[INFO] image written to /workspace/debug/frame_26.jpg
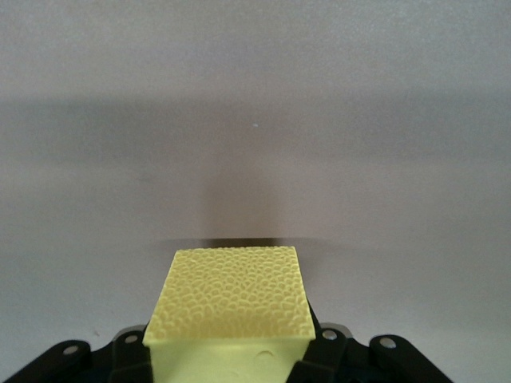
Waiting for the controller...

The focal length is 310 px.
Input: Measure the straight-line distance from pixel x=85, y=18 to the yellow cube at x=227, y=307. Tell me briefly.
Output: Approximately 137 millimeters.
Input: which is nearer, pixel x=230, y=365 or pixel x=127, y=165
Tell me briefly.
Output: Pixel x=230, y=365, I think.
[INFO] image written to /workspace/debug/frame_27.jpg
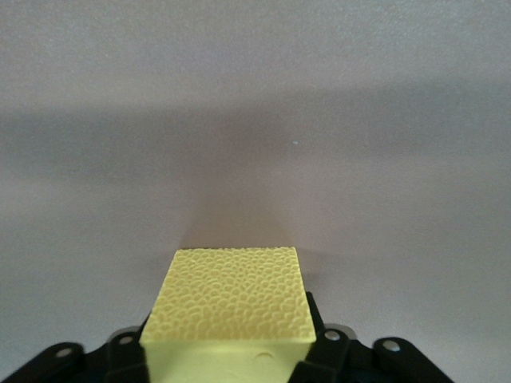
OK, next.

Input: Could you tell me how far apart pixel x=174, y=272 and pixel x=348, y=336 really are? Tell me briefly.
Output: approx 77 millimeters
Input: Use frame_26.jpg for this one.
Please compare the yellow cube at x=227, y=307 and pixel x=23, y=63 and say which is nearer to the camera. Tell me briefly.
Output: The yellow cube at x=227, y=307, it seems.
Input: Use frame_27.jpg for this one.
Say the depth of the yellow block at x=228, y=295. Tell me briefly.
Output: Roughly 120 millimeters.
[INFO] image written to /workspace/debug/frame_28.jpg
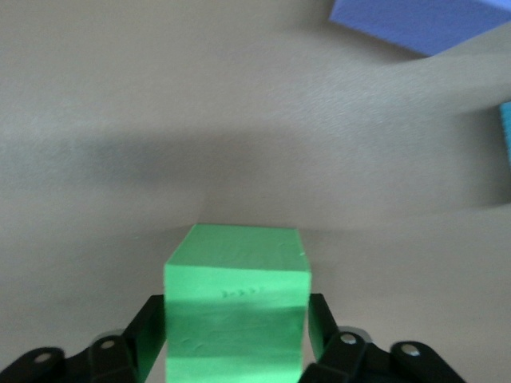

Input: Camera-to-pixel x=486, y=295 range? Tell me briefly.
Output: It's about 193 millimeters away.
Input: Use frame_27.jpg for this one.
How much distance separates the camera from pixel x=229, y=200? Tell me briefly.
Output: 150 millimeters, roughly.
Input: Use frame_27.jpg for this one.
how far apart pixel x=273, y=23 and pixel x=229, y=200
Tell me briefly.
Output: About 79 millimeters apart.
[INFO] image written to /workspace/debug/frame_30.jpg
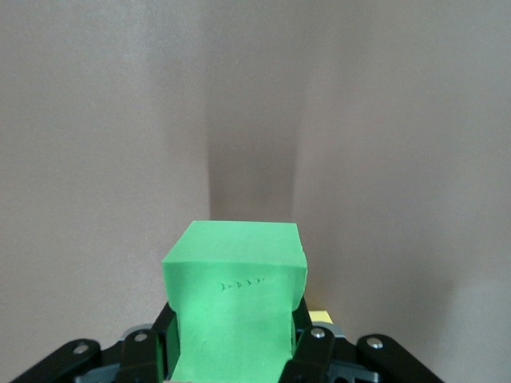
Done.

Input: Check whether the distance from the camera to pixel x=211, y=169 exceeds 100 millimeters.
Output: yes
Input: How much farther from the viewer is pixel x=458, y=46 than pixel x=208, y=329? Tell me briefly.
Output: 94 millimeters.
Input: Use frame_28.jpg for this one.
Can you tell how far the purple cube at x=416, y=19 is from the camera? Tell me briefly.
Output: Looks like 138 millimeters.
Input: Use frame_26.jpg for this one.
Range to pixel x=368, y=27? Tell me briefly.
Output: 135 millimeters, roughly.
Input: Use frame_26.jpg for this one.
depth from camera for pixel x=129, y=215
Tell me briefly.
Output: 171 millimeters from the camera.
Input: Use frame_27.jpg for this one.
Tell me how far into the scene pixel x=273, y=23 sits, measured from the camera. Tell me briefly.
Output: 123 millimeters or so.
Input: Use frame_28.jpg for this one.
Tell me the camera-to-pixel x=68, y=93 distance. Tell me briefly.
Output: The camera is 173 millimeters from pixel x=68, y=93.
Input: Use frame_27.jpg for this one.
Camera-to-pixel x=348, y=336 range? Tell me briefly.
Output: About 112 millimeters from the camera.
